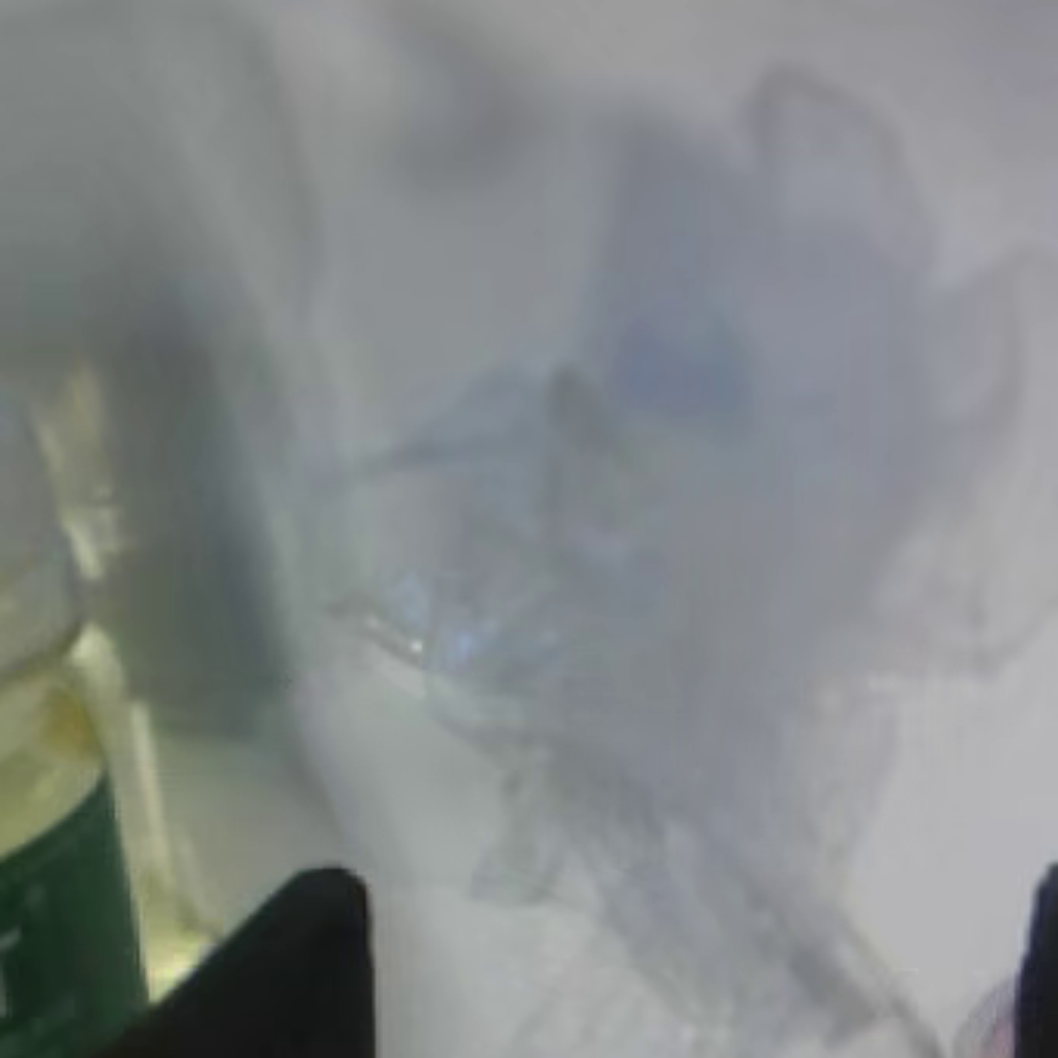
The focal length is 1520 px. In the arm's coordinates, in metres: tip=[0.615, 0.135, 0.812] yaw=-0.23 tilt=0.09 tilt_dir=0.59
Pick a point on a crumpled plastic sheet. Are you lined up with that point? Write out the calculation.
Crumpled plastic sheet: pixel (671, 587)
Where the gripper would land: (671, 744)
Error right in the image ≈ 0.000 m
Error up in the image ≈ 0.017 m
Image right, in the arm's axes = (cos(yaw), sin(yaw)) = (cos(-0.23), sin(-0.23)) = (0.974, -0.228)
Image up, in the arm's axes = (-sin(yaw), cos(yaw)) = (0.228, 0.974)
Move = error right · image right + error up · image up = 0.000 · (0.974, -0.228) + 0.017 · (0.228, 0.974) = (0.004, 0.017) m
Target = tip + move = (0.615, 0.135) + (0.004, 0.017) = (0.619, 0.152) m
Distance to move = √(0.004² + 0.017²) = 0.017 m
Lined up (within 0.02 m)? 0.017 < 0.02, so yes
